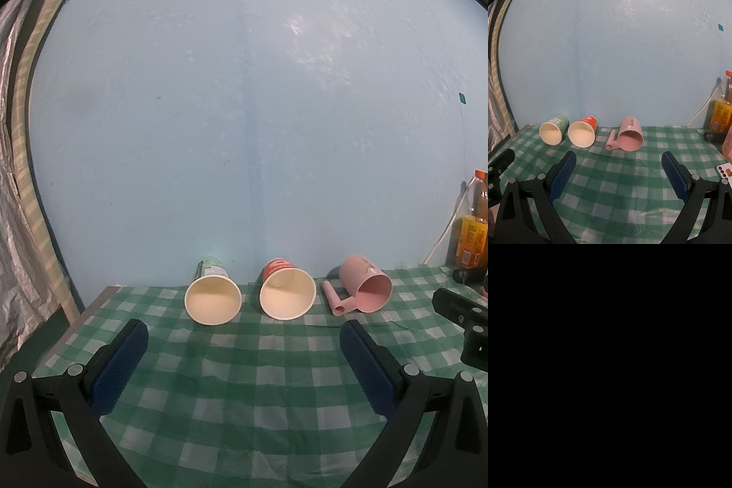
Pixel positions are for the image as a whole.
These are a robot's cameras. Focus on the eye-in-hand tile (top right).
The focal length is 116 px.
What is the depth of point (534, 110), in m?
0.45
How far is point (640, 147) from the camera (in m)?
0.34
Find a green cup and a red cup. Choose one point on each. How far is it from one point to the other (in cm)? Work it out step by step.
Green cup: at (553, 132), depth ≈ 38.5 cm
Red cup: at (583, 133), depth ≈ 38.9 cm
Offset in the image plane ≈ 12.3 cm
Depth offset = 38.9 − 38.5 = 0.4 cm
Distance = √(offset in the image plane² + depth offset²) = √(12.3² + 0.4²) = 12.3 cm
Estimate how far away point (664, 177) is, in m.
0.24
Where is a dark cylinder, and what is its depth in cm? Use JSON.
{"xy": [715, 137], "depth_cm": 31.9}
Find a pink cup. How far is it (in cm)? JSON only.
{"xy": [629, 135], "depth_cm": 37.6}
